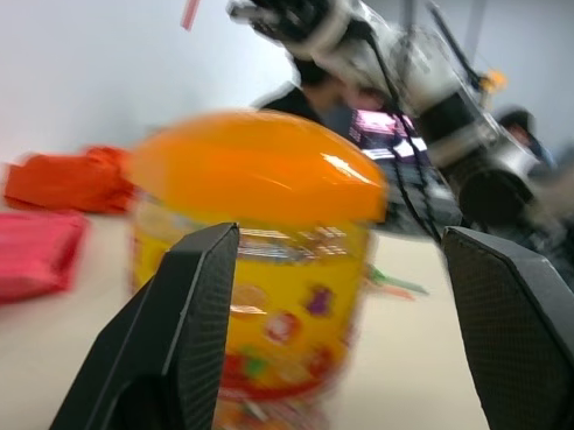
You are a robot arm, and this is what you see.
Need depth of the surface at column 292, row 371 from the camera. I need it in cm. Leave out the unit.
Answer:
21.9
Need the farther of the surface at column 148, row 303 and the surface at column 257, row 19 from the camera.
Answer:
surface at column 257, row 19
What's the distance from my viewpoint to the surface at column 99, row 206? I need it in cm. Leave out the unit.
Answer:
71.9
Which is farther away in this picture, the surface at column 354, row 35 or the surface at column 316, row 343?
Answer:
surface at column 354, row 35
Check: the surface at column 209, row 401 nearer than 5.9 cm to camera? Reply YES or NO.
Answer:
NO
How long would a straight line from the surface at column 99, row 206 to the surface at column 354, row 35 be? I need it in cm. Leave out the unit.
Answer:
50.6
